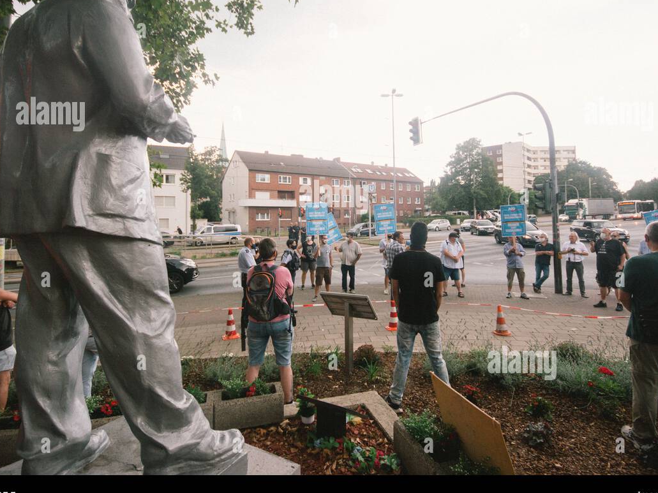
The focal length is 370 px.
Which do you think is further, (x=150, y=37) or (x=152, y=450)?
(x=150, y=37)

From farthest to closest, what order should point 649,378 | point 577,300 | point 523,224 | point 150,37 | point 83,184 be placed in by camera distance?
1. point 523,224
2. point 577,300
3. point 150,37
4. point 649,378
5. point 83,184

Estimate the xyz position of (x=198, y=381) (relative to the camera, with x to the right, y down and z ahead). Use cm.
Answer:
(-149, 153, 436)

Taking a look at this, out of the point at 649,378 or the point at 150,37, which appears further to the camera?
the point at 150,37

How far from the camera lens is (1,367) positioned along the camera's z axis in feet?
12.2

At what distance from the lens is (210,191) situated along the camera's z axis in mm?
57133

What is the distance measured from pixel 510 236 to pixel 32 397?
12.2 metres

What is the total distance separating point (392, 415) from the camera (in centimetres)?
330

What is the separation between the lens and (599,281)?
9241 mm

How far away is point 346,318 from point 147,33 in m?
4.08

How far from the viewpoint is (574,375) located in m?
3.93

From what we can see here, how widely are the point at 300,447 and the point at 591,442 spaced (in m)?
2.34

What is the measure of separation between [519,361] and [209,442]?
3.80 meters

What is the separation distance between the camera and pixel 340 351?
545 cm

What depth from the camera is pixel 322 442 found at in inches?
108

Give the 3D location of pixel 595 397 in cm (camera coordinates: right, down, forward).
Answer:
(260, 146, 369)

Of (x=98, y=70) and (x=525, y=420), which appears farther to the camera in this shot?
(x=525, y=420)

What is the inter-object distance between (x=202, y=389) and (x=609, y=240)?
33.3 ft

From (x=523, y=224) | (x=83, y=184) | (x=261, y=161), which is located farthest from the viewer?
(x=261, y=161)

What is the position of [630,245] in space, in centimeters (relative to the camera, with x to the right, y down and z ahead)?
(1812, -6, 2216)

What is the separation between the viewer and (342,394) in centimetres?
416

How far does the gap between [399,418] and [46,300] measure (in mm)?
2557

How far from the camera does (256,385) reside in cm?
337
